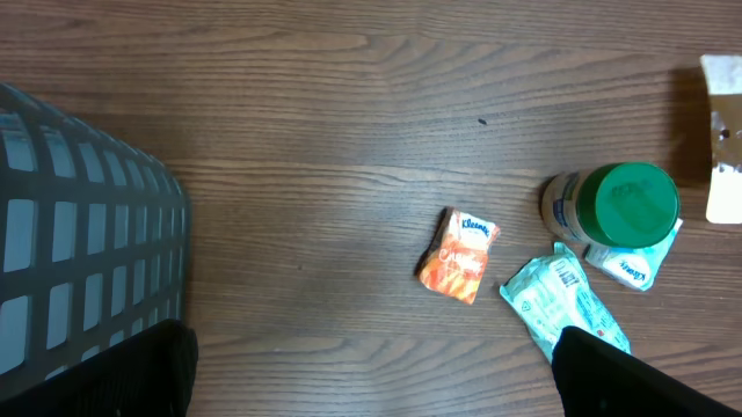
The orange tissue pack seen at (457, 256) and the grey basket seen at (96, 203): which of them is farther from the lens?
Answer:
Probably the orange tissue pack.
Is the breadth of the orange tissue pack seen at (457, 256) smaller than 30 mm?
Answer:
No
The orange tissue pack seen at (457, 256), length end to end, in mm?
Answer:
About 72 mm.
